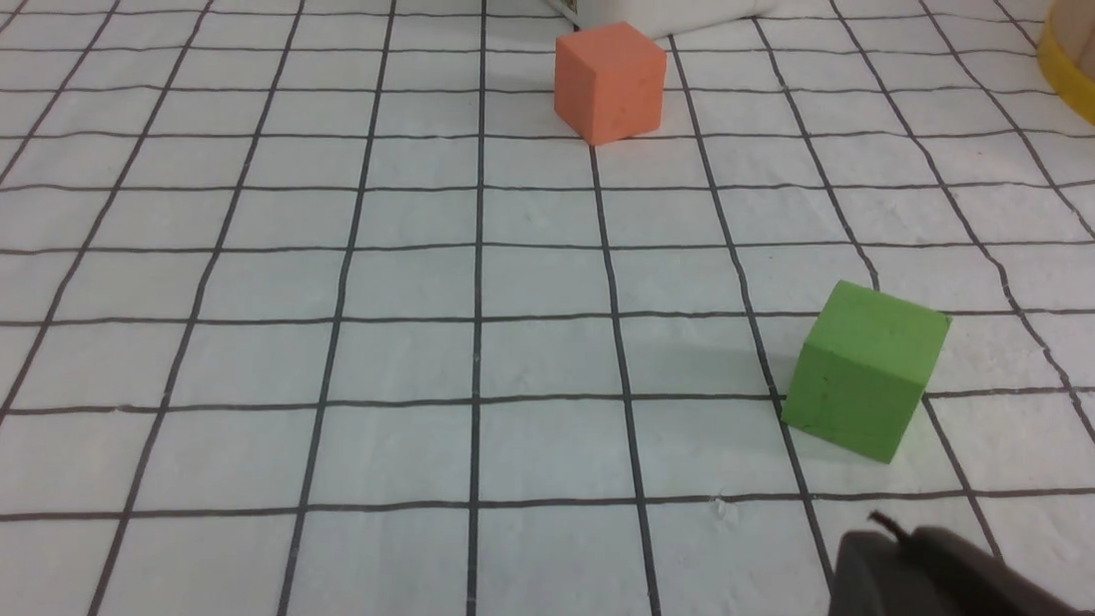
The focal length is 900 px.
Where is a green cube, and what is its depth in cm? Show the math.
Location: (874, 342)
Edge pixels: (834, 442), (892, 297)
Size in pixels = √((892 − 834)² + (442 − 297)²) = 156 px
Actual size ≈ 4.8 cm
Depth = focal length × actual size ÷ size in pixels = 900 × 4.8 ÷ 156 = 27.7 cm
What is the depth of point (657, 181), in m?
0.382
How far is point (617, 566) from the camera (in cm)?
24.9
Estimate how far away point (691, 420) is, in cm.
28.6
